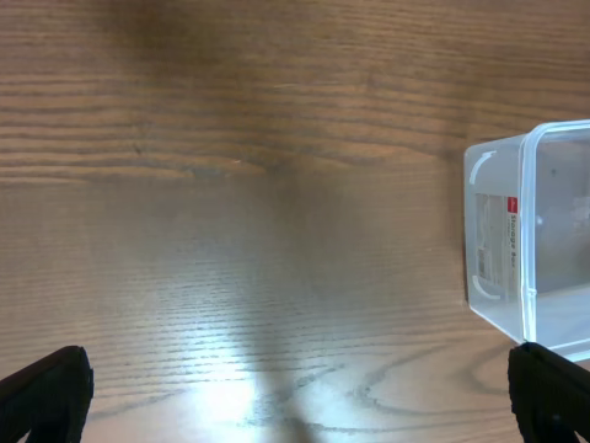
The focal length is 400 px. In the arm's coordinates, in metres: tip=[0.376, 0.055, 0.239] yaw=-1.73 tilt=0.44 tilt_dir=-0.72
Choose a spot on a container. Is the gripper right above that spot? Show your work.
Container: at (585, 190)
Going straight down, the gripper lands at: (244, 235)
Gap right in the picture: about 0.352 m
Gap up in the picture: about 0.041 m
Picture right, in the arm's axes = (cos(yaw), sin(yaw)) = (cos(-1.73), sin(-1.73)) = (-0.159, -0.987)
Picture up, in the arm's axes = (-sin(yaw), cos(yaw)) = (0.987, -0.159)
Move = gap right * picture right + gap up * picture up = 0.352 * (-0.159, -0.987) + 0.041 * (0.987, -0.159) = (-0.016, -0.354) m
Goal = tip + move = (0.376, 0.055) + (-0.016, -0.354) = (0.360, -0.299) m
Distance to move = sqrt((-0.016)^2 + (-0.354)^2) = 0.354 m
Lined up (within 0.02 m)? 0.354 >= 0.02, so no
